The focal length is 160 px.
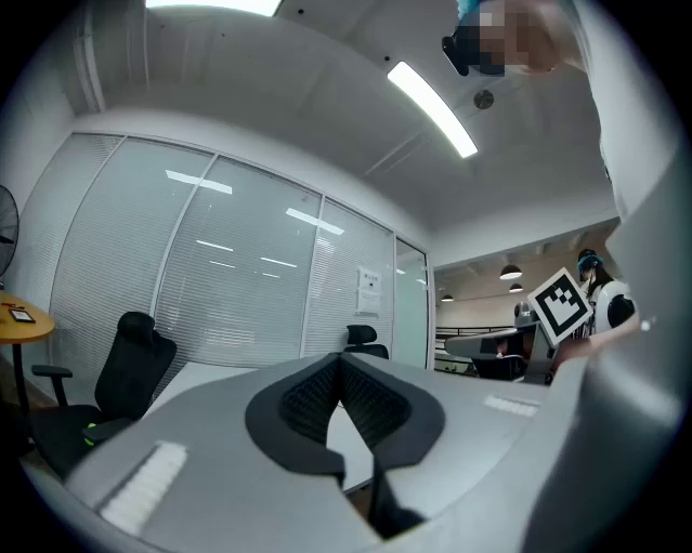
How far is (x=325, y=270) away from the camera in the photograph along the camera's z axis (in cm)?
148.8

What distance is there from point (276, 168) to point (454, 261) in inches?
114.26

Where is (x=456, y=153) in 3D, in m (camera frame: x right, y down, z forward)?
(1.800, -1.993, 1.967)

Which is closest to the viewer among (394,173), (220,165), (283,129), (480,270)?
(220,165)

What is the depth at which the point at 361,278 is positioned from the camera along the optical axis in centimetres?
172.7

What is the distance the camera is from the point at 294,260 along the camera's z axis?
4.329ft

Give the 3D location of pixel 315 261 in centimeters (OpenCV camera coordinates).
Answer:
(-27.3, -13.7, 144.5)

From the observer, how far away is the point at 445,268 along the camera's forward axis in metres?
2.770

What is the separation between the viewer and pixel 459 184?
2.578 metres

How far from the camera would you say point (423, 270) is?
271.6 cm

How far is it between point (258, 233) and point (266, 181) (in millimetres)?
544

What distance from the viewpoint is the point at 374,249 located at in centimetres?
194.6

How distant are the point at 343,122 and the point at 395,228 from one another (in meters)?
1.685

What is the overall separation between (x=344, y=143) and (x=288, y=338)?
259.2cm

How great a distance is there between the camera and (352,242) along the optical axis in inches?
69.04

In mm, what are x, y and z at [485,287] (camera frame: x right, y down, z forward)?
(4378, 349, 4227)

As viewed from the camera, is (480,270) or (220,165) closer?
(220,165)

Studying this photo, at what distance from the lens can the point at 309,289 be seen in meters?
1.347

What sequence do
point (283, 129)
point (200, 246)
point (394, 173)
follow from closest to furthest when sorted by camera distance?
1. point (200, 246)
2. point (283, 129)
3. point (394, 173)

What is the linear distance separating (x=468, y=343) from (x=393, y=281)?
1.949 metres

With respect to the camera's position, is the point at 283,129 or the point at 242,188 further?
the point at 283,129

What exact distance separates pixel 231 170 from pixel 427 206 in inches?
142.33

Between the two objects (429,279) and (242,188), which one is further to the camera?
(429,279)
